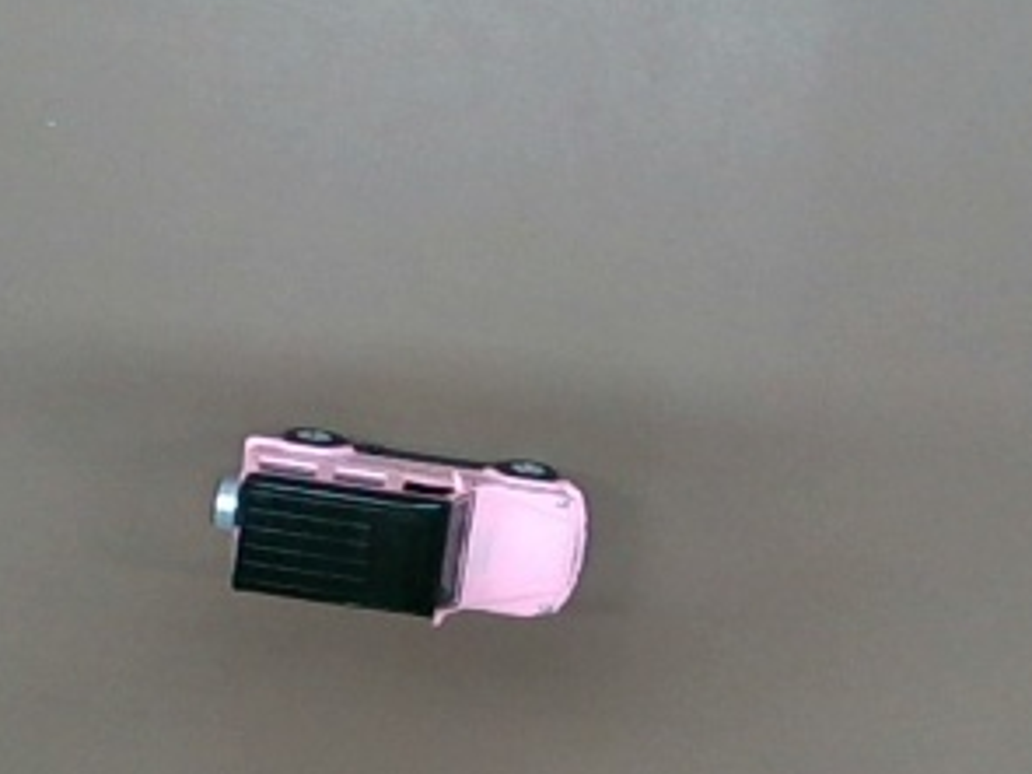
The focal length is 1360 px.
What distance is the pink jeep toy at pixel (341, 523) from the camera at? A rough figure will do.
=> 18 inches.
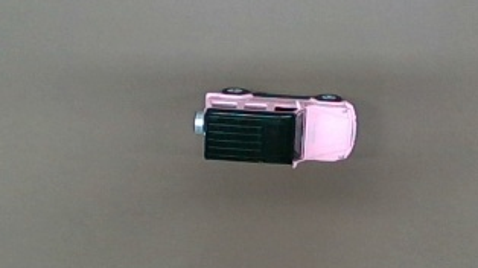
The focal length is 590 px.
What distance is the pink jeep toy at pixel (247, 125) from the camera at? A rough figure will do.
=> 18 inches.
